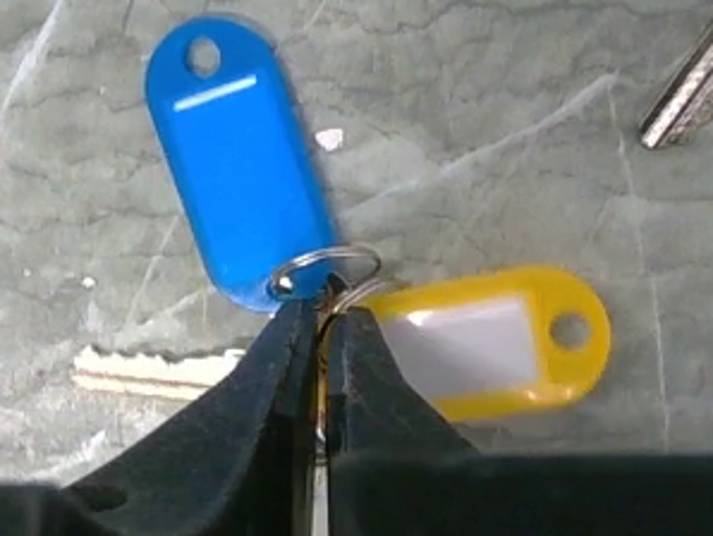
Along the viewing direction, how far away is the surface at (240, 374) (m)?
~0.114 metres
depth of the surface at (336, 168)
Use m.
~0.154 metres
Depth reading at the surface at (173, 20) (m)?
~0.150 metres
Compute the norm of the vector from the surface at (15, 51) to the surface at (89, 113). Use m.
~0.016 metres
